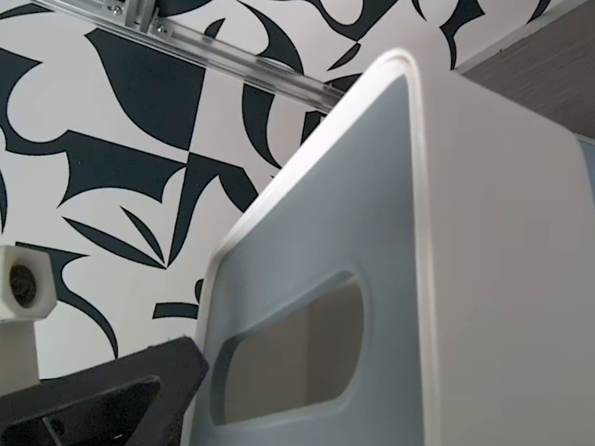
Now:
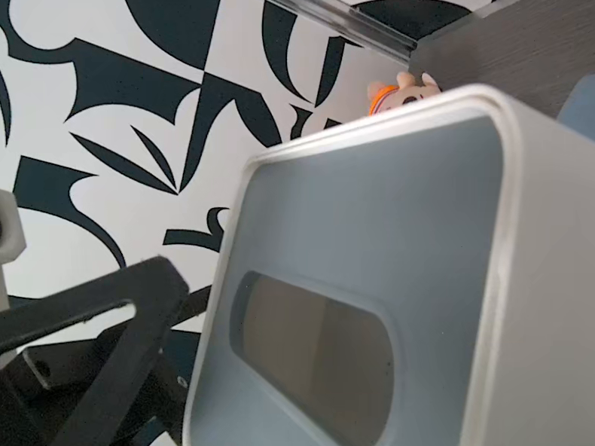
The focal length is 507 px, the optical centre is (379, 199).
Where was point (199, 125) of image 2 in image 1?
[186, 201]
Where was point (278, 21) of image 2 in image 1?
[257, 101]
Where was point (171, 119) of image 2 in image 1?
[158, 198]
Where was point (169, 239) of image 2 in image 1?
[158, 312]
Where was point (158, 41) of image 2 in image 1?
[145, 127]
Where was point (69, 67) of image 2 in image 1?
[62, 156]
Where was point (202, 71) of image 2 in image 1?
[187, 152]
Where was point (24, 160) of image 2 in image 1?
[19, 246]
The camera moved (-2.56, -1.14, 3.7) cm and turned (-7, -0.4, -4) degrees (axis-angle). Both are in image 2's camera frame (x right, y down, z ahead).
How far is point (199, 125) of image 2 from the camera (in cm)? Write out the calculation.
Match in image 1: (186, 201)
Lens distortion: small
With the camera's turn undone = (186, 201) rotated by (7, 0.4, 4) degrees = (191, 125)
Parallax in x = 191 - 199 = -8 px, too small to triangulate
Depth by eye ≈ 67.3 cm
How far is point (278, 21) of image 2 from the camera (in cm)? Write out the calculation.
Match in image 1: (257, 101)
Lens distortion: small, but non-square pixels can throw off triangulation
Depth by eye ≈ 72.9 cm
